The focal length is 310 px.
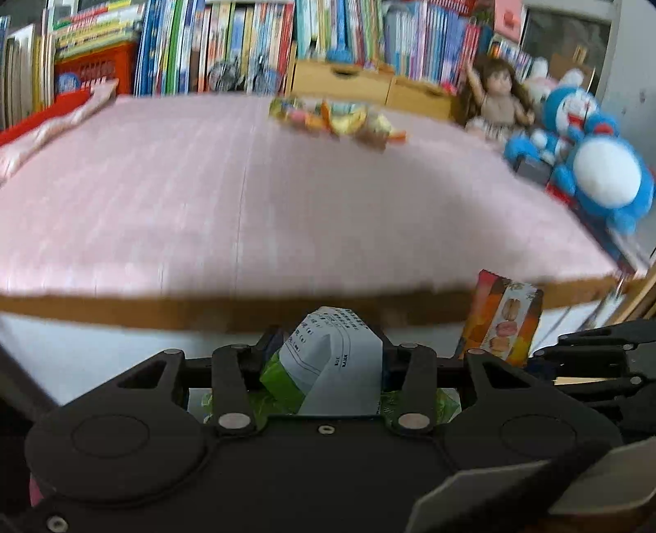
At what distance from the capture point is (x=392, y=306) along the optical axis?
193mm

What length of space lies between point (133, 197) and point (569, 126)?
75.9 centimetres

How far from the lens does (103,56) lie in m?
0.431

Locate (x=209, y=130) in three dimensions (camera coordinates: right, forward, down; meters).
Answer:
(-0.151, 0.354, -0.166)

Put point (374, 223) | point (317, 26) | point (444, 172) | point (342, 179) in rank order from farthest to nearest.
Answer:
point (317, 26)
point (444, 172)
point (342, 179)
point (374, 223)

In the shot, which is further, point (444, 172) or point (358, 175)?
point (444, 172)

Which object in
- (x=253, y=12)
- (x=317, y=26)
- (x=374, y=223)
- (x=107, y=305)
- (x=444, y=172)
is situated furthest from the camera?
(x=317, y=26)

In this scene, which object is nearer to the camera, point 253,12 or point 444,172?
point 444,172

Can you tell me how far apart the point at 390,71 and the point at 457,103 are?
0.655 feet

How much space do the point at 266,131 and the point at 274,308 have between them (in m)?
0.284

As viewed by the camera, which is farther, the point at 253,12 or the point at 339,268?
the point at 253,12

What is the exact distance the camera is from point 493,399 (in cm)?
6.2

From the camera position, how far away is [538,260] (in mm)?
244

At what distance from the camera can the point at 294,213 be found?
0.232 meters

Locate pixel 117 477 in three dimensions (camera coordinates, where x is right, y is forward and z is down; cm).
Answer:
(-3.8, 3.5, 4.0)

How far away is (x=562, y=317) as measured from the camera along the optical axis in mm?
377

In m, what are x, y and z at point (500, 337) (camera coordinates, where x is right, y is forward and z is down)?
(0.107, 0.161, 0.048)

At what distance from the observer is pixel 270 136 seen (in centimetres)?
35.6

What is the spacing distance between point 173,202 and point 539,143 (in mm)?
679

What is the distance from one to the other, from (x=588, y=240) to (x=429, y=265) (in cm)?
31.0

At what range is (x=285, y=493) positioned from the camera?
0.132 feet

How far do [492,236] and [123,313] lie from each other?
0.305 m

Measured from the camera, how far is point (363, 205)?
258 millimetres
